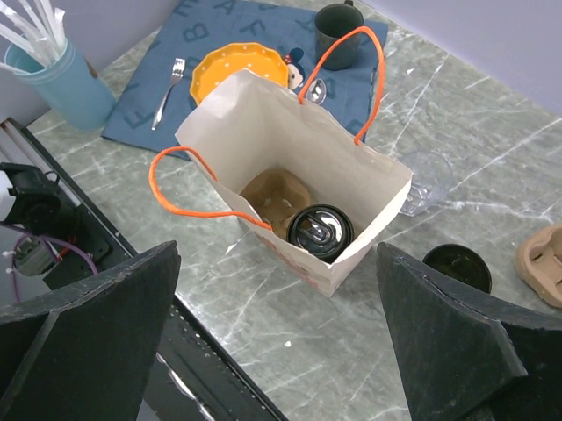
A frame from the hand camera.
[request] How much distance lies between the spot at (461, 114) and the spot at (96, 248), point to point? I need it in centimetres. A rough figure will do. Digits only.
[reply] 70
[request] The spot at (467, 338) or the spot at (461, 114): which one is nearer the camera?
[reply] spot at (467, 338)
[request] What's the depth of the spot at (107, 123) in this frame? I need it in centimetres. A rough figure will do. Digits only.
[reply] 68
[request] Of the spot at (464, 324) and the spot at (96, 248), is the latter farther from the camera? Answer yes or no.
[reply] yes
[request] Tell me how far into the scene the spot at (281, 288) sits, measured from the camera. I need it in centimetres. A rough figure will do. Digits only.
[reply] 55
[request] Looking at this photo, what's the depth of the spot at (257, 46)? I need it in centimetres. A rough figure will do. Digits only.
[reply] 71
